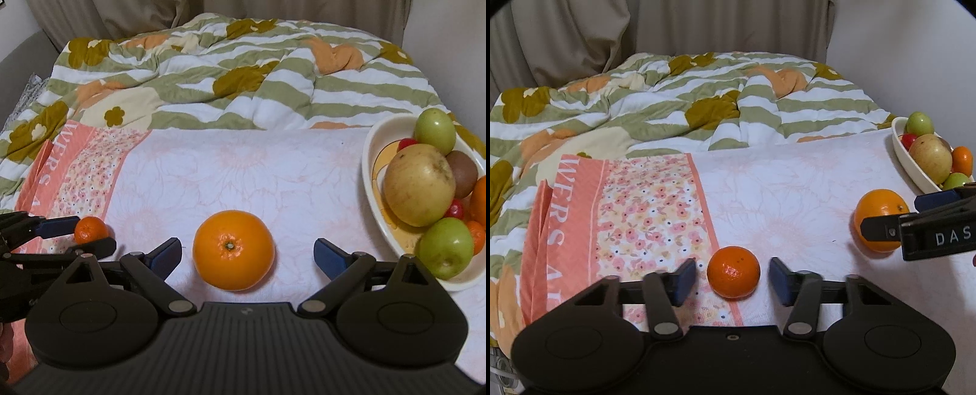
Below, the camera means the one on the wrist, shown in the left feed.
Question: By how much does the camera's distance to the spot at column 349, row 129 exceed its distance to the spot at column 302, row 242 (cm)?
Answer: Around 8.0 centimetres

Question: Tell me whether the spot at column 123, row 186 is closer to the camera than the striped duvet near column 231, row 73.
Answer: Yep

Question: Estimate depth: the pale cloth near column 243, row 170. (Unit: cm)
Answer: Around 22.4 centimetres

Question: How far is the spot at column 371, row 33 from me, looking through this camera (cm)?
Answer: Around 94.7 centimetres

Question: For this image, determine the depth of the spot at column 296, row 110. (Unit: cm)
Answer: Around 50.1 centimetres

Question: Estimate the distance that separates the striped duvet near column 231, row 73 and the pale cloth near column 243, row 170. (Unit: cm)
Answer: Around 49.7 centimetres

